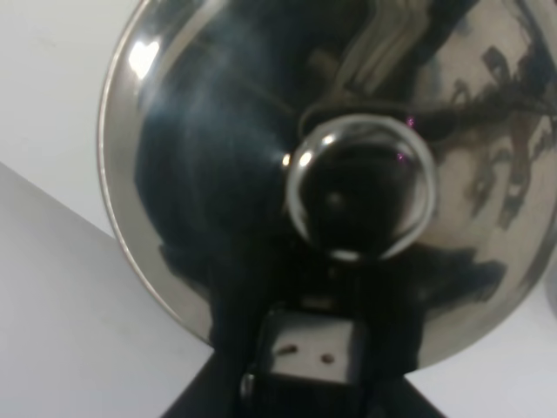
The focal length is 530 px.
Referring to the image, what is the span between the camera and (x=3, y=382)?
0.35m

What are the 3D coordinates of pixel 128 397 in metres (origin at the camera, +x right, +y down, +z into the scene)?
(-0.105, 0.125, 0.360)

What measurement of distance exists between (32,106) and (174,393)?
20.9 centimetres

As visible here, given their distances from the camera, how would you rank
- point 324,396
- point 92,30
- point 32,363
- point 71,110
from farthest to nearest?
1. point 32,363
2. point 71,110
3. point 92,30
4. point 324,396

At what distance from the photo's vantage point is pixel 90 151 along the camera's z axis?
325 mm

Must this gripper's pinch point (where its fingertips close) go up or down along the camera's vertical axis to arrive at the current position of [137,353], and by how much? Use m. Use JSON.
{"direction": "down", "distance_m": 0.070}

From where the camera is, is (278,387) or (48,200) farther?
(48,200)

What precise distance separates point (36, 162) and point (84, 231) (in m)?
0.07

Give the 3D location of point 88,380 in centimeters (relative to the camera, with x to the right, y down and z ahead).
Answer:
(-13.3, 11.4, 36.2)

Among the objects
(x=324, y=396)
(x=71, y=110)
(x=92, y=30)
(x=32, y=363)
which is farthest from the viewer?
(x=32, y=363)

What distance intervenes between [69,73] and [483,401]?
287 mm

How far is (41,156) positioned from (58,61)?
92mm

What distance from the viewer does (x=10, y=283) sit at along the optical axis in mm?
391

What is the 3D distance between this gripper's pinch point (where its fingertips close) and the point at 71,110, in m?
0.24

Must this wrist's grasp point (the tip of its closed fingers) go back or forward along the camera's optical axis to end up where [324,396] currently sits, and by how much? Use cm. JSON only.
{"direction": "back", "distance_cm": 3.6}

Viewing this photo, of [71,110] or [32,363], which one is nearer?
[71,110]

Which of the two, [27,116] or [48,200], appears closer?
[27,116]

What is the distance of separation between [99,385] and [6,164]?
0.17 m

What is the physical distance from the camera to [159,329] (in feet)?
1.28

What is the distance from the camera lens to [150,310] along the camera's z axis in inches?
15.63

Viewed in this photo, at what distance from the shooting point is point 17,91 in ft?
1.05

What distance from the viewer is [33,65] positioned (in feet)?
0.98

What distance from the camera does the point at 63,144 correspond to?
1.093ft

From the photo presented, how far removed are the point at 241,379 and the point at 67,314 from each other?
1.086ft

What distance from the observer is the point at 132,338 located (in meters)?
0.38

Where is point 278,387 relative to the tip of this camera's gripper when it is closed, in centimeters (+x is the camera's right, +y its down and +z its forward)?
(-0.4, -0.1, -3.4)

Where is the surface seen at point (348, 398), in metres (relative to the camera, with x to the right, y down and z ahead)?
(0.011, 0.030, 0.087)
